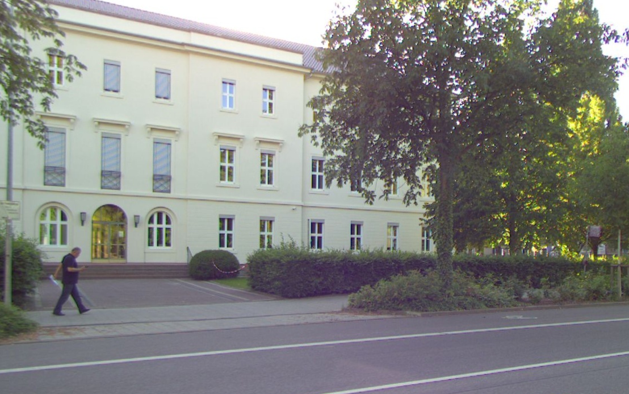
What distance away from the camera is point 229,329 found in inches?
441

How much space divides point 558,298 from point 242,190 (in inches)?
849

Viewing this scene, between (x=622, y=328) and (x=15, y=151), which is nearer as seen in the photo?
(x=622, y=328)

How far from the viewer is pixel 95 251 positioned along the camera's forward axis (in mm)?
31303

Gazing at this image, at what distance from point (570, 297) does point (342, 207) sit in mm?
21617

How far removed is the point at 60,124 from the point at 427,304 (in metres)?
23.8

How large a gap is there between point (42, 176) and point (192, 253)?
8996 mm

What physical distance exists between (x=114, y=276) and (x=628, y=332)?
77.4 ft

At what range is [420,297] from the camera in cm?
1537

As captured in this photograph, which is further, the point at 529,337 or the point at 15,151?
the point at 15,151

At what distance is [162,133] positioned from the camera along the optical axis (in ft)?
109

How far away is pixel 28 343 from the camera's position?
9488 mm

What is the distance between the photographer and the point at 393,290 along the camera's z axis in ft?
50.5

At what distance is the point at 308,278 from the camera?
20.2 meters

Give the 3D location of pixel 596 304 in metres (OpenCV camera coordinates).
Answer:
(8.86, 3.23, 17.00)

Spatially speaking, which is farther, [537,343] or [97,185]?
[97,185]

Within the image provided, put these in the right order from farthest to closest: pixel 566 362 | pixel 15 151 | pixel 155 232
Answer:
pixel 155 232 → pixel 15 151 → pixel 566 362

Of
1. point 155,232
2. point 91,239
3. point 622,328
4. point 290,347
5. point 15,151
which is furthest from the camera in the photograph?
point 91,239

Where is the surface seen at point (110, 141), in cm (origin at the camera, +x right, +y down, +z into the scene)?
(-1132, -292, 3210)

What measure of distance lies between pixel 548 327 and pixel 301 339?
17.1 feet

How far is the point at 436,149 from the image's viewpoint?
1702 cm

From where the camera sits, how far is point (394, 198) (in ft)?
133

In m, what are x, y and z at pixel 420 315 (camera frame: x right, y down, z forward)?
(2.64, 2.83, 13.64)
